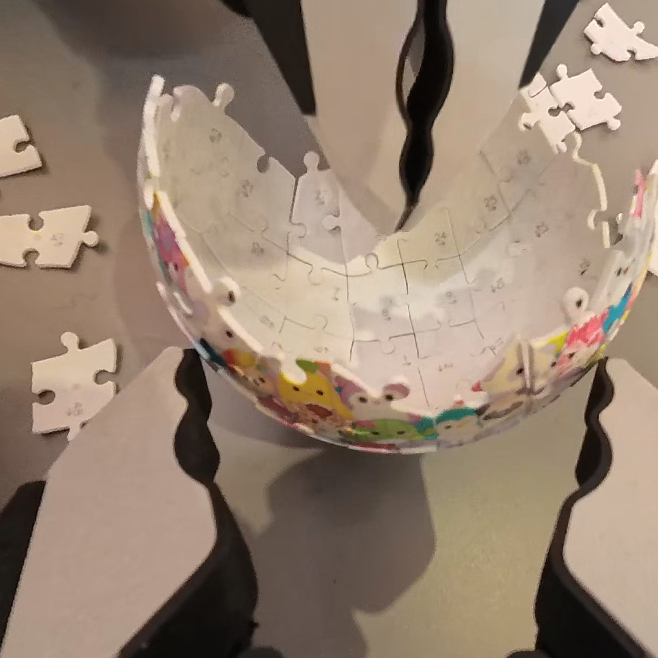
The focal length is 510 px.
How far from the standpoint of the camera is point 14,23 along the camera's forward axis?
0.816ft

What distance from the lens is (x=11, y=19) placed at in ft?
0.817

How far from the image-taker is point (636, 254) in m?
0.109

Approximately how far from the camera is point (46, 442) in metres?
0.192

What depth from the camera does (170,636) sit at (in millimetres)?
61

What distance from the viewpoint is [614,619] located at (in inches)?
2.18

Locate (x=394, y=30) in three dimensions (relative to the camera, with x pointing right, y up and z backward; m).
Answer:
(0.017, 0.066, -0.124)

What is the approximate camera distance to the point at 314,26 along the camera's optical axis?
12.1 cm

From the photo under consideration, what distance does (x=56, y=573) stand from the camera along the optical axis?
2.78 inches

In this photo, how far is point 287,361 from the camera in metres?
0.105

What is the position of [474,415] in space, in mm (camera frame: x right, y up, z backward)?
(33, -20, -107)
